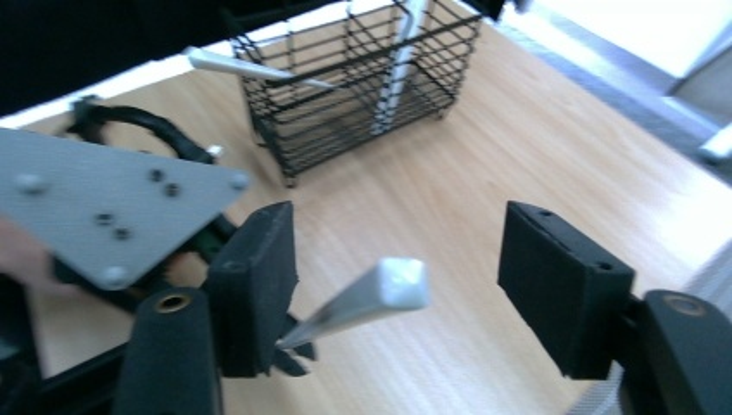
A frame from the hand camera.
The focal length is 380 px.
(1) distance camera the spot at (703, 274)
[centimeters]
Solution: It's about 32.8 cm away.
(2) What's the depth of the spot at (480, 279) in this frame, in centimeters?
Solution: About 31.5 cm.
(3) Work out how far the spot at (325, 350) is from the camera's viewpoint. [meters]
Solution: That's 0.278 m.
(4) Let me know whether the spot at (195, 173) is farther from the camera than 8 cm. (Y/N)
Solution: Y
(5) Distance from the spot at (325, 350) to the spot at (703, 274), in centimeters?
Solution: Somewhere around 33.4 cm.
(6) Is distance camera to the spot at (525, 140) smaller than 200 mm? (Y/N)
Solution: N
